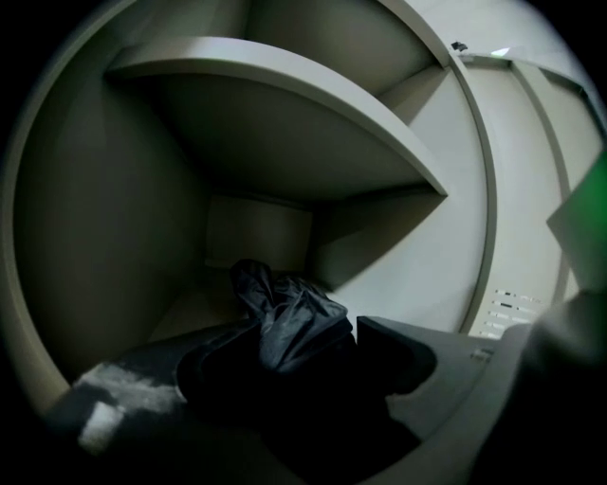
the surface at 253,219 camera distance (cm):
35.2
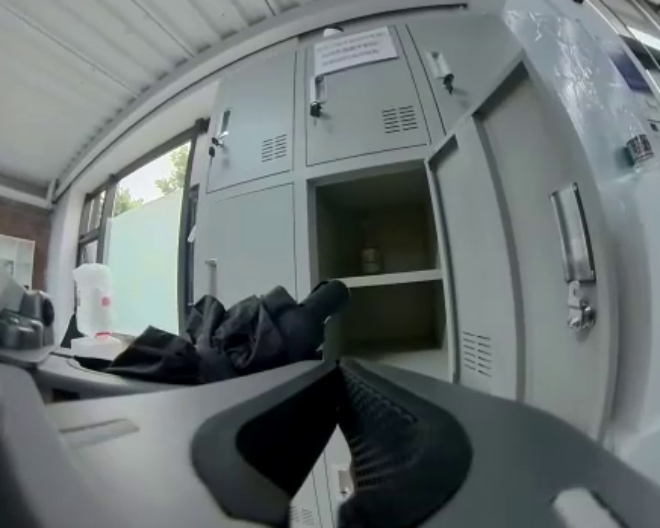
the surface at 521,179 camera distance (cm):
19.5
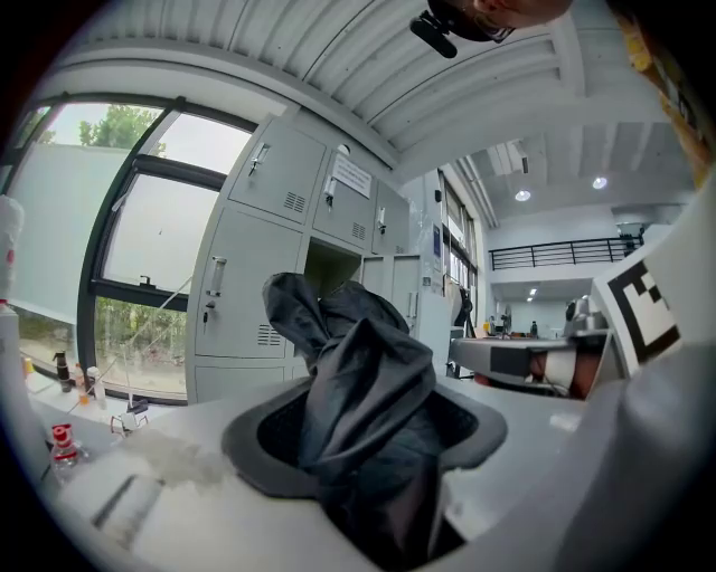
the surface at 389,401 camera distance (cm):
7.5
